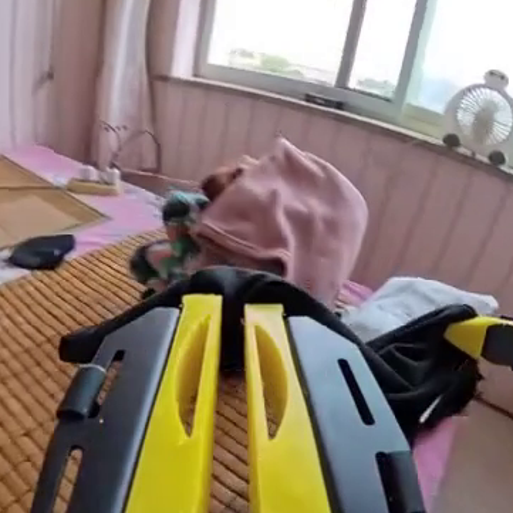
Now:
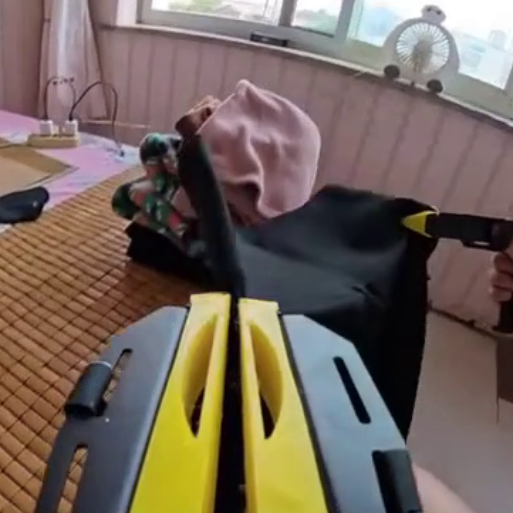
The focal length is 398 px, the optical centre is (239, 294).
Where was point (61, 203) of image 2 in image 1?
[86, 255]
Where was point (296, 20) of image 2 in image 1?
[353, 82]
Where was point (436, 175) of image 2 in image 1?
[495, 258]
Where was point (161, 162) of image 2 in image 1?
[182, 225]
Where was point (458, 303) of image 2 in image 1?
[510, 398]
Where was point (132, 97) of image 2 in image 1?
[183, 152]
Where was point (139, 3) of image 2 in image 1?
[196, 56]
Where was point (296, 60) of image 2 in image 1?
[350, 123]
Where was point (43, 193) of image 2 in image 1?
[69, 242]
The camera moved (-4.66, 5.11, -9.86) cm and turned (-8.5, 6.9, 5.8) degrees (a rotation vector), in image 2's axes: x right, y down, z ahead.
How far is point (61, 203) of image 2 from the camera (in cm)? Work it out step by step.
In image 1: (86, 255)
Lens distortion: too large to triangulate
Depth by eye ≈ 106.2 cm
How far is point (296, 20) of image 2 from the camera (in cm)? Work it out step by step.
In image 1: (353, 82)
Lens distortion: too large to triangulate
Depth by eye ≈ 164.8 cm
